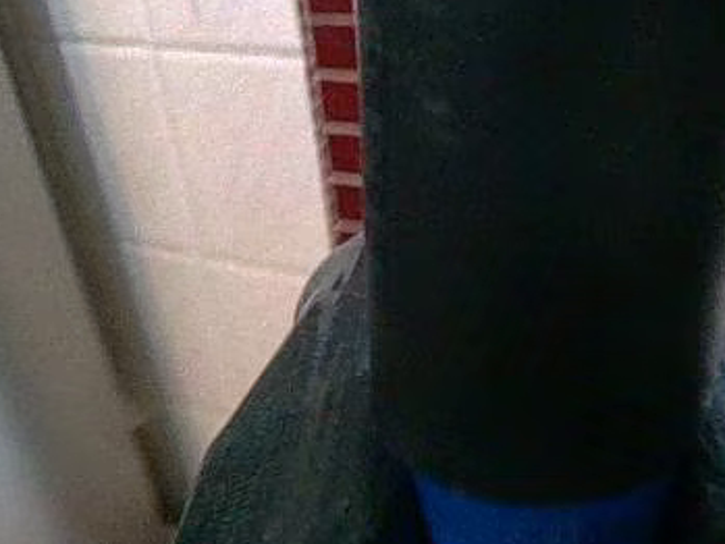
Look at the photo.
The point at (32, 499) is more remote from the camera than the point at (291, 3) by 19.8 cm.
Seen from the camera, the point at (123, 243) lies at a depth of 97.1 cm.
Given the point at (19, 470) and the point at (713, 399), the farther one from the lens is the point at (19, 470).
